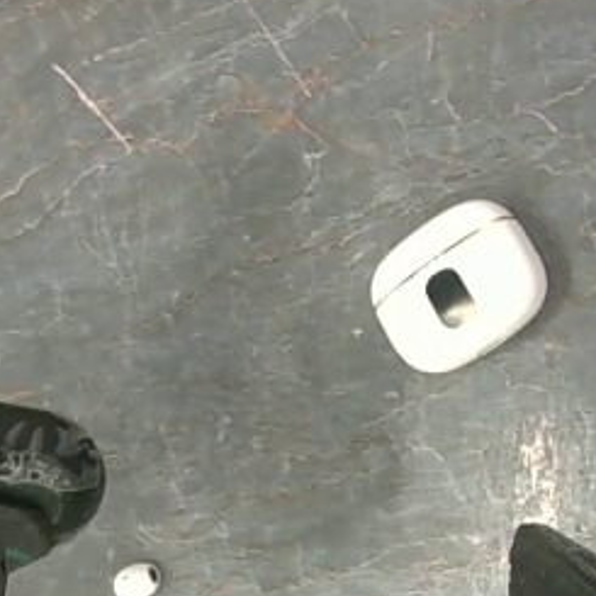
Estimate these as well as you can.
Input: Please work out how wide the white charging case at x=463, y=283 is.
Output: About 0.052m across.
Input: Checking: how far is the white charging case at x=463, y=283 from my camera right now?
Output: Its depth is about 0.289m.
